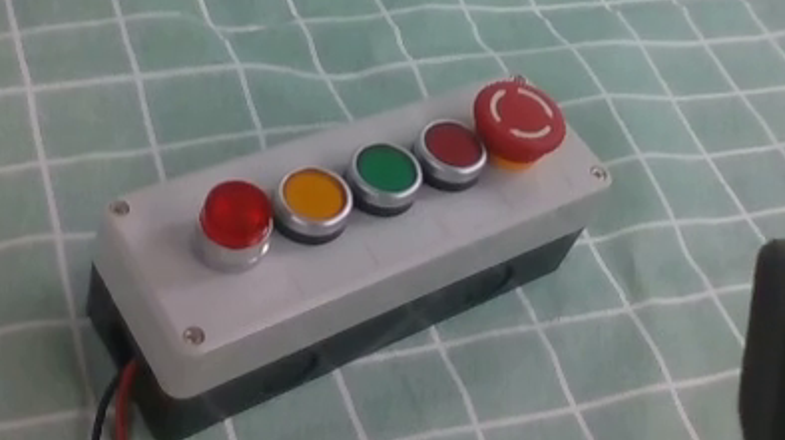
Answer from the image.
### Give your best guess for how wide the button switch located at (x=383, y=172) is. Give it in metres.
0.027 m.

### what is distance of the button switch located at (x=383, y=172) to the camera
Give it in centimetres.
45.3 cm.

